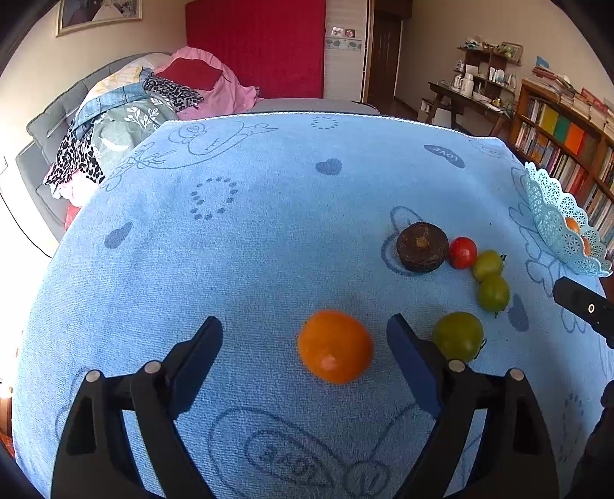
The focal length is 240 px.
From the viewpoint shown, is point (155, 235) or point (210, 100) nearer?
point (155, 235)

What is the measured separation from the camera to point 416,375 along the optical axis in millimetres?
75

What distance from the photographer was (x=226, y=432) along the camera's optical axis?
0.095 m

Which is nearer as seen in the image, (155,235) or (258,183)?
(155,235)

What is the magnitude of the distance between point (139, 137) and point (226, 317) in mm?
872

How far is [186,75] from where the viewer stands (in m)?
1.101

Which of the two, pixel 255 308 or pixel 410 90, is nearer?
pixel 255 308

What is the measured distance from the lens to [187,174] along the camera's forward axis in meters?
0.240

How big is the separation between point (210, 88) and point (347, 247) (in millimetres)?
1626

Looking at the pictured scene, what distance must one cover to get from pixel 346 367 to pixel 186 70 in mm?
1872

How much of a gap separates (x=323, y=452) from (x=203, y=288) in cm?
12.9

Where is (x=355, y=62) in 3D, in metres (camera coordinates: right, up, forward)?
(0.682, 2.565, 2.345)

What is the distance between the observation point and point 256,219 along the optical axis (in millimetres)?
195

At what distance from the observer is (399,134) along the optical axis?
1.137ft

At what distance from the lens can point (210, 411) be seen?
0.101 metres

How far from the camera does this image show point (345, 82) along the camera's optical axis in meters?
2.542

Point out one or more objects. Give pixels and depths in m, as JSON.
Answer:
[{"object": "green tomato", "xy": [457, 336], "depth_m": 0.109}, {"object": "dark brown fruit", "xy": [421, 248], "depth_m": 0.158}, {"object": "red tomato", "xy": [462, 251], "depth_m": 0.159}, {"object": "blue towel", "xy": [268, 191], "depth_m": 0.219}, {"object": "orange fruit", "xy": [335, 345], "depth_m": 0.107}]

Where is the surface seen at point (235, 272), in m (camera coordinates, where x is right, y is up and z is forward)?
(-0.049, -0.013, 0.161)
